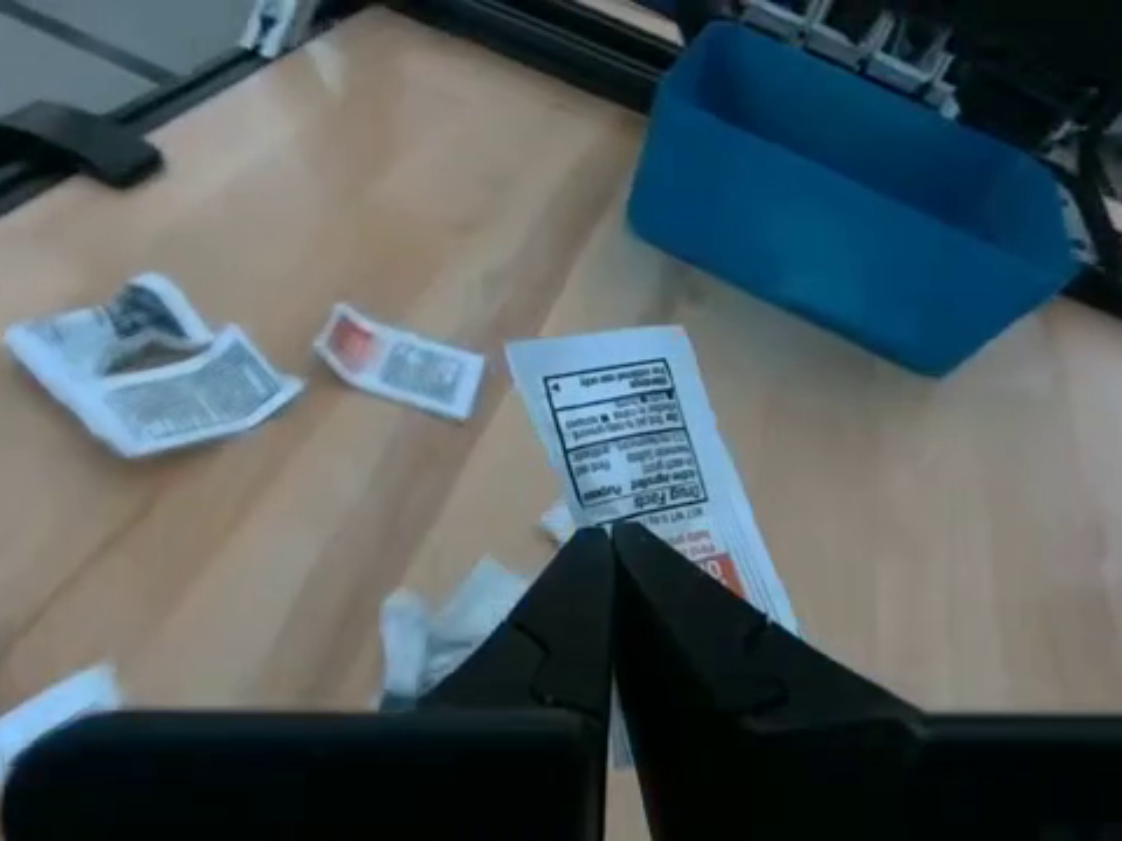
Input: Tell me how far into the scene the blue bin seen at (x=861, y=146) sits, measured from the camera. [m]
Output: 0.393 m
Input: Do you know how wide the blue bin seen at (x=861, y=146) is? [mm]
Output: 175 mm
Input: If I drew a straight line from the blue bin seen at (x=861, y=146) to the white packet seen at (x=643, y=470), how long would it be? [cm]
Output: 34.6 cm
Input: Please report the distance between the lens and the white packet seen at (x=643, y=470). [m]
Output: 0.121 m
